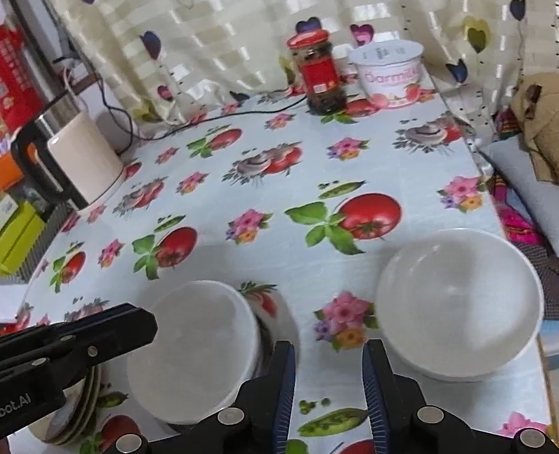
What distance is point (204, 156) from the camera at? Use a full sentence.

Point (204, 156) sits 57.7 cm from the camera.

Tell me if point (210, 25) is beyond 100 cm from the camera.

No

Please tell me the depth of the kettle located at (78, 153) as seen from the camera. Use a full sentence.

The kettle located at (78, 153) appears at a camera distance of 56.7 cm.

